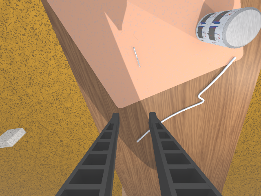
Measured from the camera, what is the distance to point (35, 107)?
1.46 metres

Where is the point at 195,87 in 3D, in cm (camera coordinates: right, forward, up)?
(21.6, 41.7, 3.4)

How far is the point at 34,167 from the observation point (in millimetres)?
2060

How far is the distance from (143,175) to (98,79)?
58.1cm

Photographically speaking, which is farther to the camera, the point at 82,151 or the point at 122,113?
the point at 82,151

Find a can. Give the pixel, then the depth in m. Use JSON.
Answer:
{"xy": [230, 27], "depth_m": 0.224}

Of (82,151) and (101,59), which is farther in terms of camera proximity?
(82,151)

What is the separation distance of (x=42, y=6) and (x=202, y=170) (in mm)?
1547

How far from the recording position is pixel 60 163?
1991 millimetres

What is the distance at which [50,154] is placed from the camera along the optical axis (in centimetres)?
188.0

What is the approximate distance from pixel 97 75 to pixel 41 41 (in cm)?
106.7

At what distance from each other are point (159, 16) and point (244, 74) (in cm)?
32.1

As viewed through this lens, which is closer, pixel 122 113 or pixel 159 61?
pixel 159 61

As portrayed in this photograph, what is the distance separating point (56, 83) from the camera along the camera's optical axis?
1.30 m

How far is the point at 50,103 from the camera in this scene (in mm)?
1433

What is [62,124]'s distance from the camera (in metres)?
1.58

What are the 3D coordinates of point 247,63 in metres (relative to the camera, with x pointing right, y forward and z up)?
(0.348, 0.375, 0.103)

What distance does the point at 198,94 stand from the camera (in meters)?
0.43
